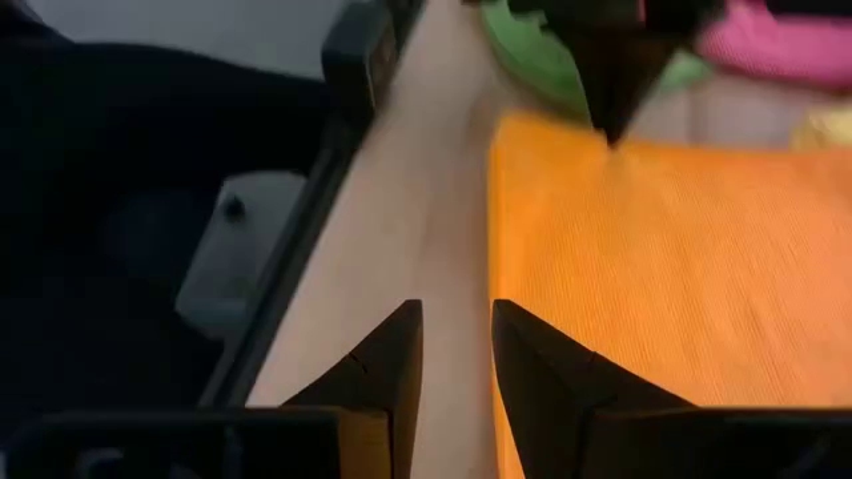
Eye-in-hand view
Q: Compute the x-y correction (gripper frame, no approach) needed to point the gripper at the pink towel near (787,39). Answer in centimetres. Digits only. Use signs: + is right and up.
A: (24.2, 8.3)
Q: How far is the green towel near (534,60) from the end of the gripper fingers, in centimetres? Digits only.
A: 23.1
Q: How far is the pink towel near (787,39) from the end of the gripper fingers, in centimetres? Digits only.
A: 34.7
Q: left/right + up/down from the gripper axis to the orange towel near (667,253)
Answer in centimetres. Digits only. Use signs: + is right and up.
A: (12.7, -3.6)
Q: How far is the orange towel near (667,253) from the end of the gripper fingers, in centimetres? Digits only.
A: 18.6
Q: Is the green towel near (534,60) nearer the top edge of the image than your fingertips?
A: yes
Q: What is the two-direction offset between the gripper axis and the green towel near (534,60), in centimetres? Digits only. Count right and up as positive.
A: (6.1, 6.8)
